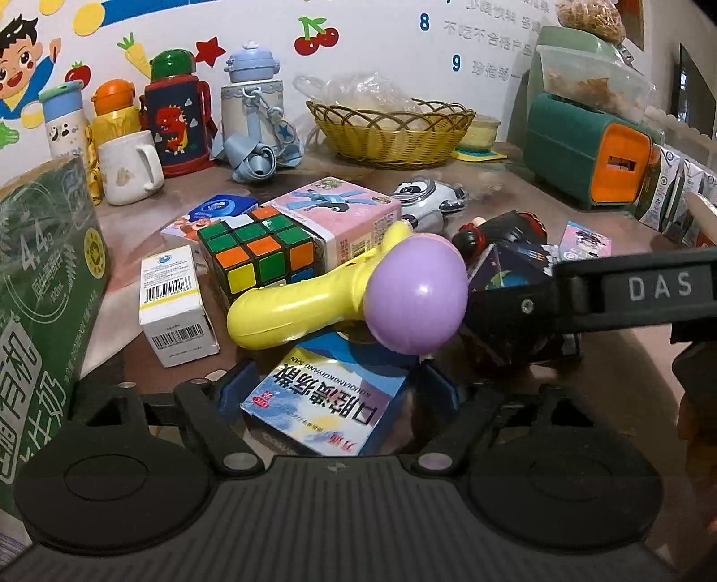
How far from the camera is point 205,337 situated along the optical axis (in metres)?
0.16

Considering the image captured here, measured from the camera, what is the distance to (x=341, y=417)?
0.362ft

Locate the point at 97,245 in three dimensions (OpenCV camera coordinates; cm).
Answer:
(-19.3, -2.9, 20.6)

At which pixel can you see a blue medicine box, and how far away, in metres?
(330,399), 0.116 metres

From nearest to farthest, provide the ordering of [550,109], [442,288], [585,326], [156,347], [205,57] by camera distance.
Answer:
1. [585,326]
2. [442,288]
3. [156,347]
4. [550,109]
5. [205,57]

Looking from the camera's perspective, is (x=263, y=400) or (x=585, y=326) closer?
(x=585, y=326)

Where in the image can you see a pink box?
[345, 211]

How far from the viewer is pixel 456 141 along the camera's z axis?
0.42m

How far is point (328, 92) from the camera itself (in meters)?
0.38

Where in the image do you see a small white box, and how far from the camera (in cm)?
(173, 305), 14.9 cm

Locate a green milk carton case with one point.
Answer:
(41,287)

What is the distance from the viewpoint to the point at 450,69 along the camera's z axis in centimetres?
55.8

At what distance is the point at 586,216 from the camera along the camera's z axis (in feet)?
1.06

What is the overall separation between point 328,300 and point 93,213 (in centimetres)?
21.2

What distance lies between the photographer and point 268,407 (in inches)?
4.45

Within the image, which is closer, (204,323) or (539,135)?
(204,323)

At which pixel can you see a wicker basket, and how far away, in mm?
(395, 130), 376 mm

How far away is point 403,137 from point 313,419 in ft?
1.20

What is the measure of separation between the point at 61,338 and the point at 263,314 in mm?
128

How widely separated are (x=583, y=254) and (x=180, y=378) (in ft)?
0.88

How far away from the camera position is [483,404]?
8.2cm

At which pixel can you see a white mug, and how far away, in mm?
(130, 168), 338 mm

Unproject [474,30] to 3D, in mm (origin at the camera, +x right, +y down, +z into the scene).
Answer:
(277, -532, 511)
